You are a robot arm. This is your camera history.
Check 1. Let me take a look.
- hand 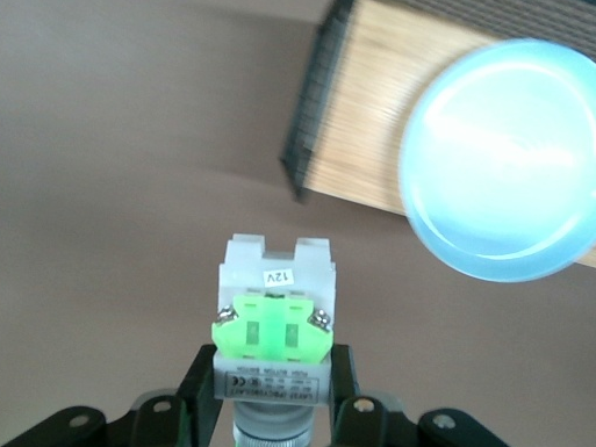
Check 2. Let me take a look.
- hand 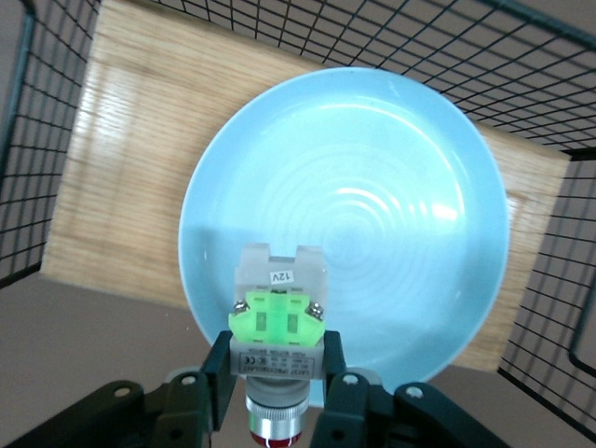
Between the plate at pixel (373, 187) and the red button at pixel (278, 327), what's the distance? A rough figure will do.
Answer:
Best guess: 102 millimeters.
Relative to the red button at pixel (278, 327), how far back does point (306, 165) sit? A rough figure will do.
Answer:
57 millimeters more distance.
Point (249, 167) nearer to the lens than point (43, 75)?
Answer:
yes
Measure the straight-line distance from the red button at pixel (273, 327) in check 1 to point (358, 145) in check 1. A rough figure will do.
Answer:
Best guess: 238 millimeters.
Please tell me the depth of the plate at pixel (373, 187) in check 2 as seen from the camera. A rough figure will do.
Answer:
Approximately 204 millimeters.
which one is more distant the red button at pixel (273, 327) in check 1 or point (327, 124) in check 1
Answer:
It would be point (327, 124) in check 1.
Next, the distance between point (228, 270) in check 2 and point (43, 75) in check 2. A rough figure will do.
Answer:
About 265 millimeters, straight-line.
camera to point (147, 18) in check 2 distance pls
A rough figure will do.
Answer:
Close to 178 millimeters.
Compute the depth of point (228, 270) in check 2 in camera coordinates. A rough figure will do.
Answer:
Close to 198 millimeters.
